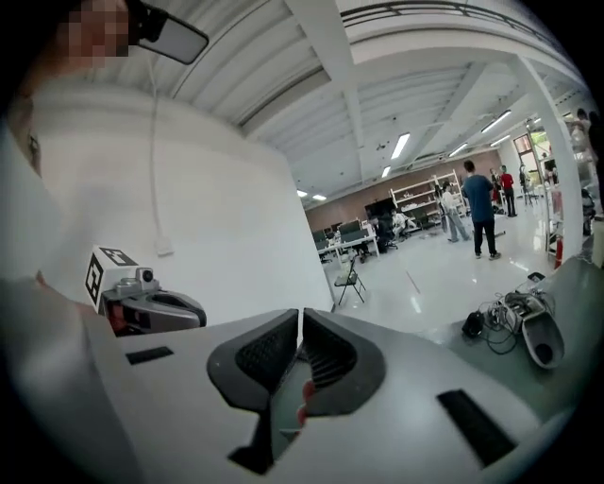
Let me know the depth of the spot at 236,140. Around 1.268m.
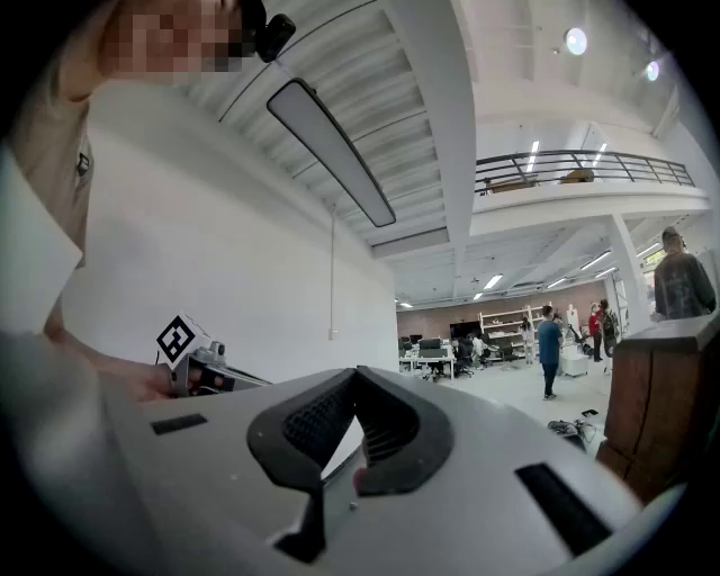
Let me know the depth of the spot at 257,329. Around 0.850m.
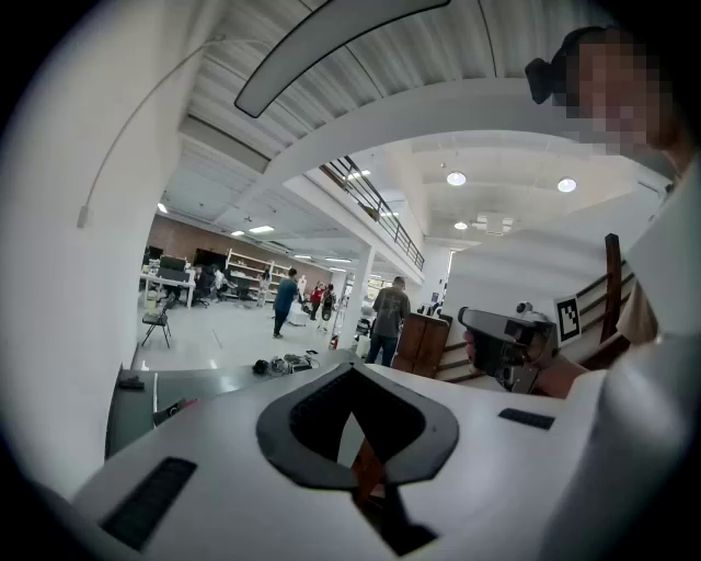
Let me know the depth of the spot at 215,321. Around 3.437m.
